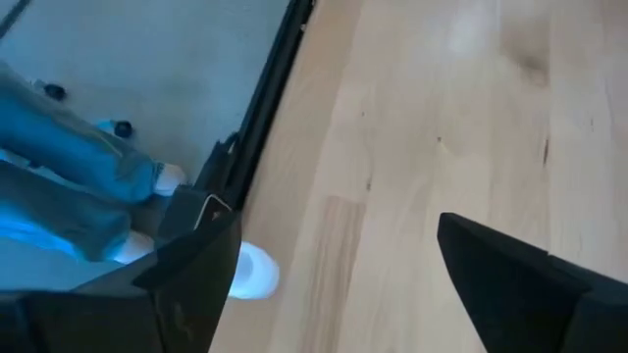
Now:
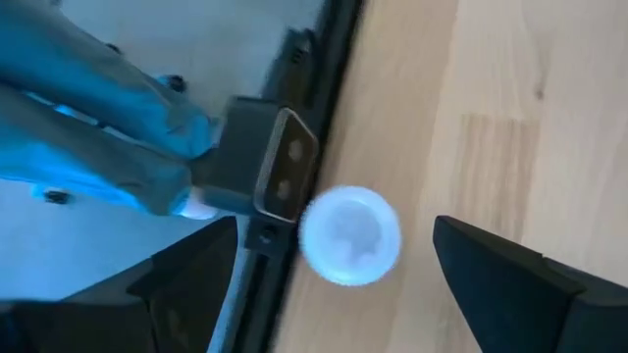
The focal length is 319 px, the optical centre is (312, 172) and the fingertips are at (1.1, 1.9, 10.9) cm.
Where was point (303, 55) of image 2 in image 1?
[227, 155]
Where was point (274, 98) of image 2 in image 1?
[203, 187]
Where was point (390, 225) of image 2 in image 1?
[261, 270]
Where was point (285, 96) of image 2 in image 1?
[211, 187]
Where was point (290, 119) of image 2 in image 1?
[214, 201]
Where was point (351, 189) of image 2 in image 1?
[248, 245]
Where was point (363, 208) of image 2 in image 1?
[248, 258]
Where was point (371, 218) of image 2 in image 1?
[249, 264]
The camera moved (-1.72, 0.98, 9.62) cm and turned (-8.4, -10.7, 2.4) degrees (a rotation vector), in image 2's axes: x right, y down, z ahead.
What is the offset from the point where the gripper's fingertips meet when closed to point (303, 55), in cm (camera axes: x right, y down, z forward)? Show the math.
Same point in image 1: (227, 155)
Lens distortion: small
Without the rotation = (227, 155) rotated by (8.4, 10.7, -2.4) degrees = (286, 111)
Disparity in y = 111 - 55 = 56 px
Pixels from centre = 111 - 172 = -61 px
Depth = (focal length * move down - pixels from centre * move ahead) / disparity = (319 * 0.98 - (-61) * 9.62) / 56 = (312.62 - (-586.82)) / 56 = 899.44 / 56 = 16.1 cm
Right of the camera = (x - centre x) * depth / focal length = (303 - 312) * 16.1 / 319 = -0.5 cm
Down from the camera = (y - centre y) * depth / focal length = (55 - 172) * 16.1 / 319 = -5.9 cm
Offset = (right, down, depth) - fingertips = (-0.5, -5.9, 16.1) - (1.1, 1.9, 10.9) = (-1.6, -7.8, 5.2) cm
Is that point where the fingertips would close? no
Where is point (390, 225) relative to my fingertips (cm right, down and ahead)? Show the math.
Same point in image 1: (261, 270)
Lens distortion: small
Without the rotation = (261, 270) rotated by (8.4, 10.7, -2.4) degrees = (325, 221)
Disparity in x = 325 - 390 = -65 px
Pixels from centre = 325 - 312 = 13 px
Depth = (focal length * move right - pixels from centre * move ahead) / disparity = (319 * (-1.72) - 13 * 9.62) / (-65) = (-548.68 - 125.06) / (-65) = -673.74 / (-65) = 10.4 cm
Right of the camera = (x - centre x) * depth / focal length = (390 - 312) * 10.4 / 319 = 2.5 cm
Down from the camera = (y - centre y) * depth / focal length = (225 - 172) * 10.4 / 319 = 1.7 cm
Offset = (right, down, depth) - fingertips = (2.5, 1.7, 10.4) - (1.1, 1.9, 10.9) = (1.4, -0.2, -0.5) cm
Is that point where the fingertips would close? yes
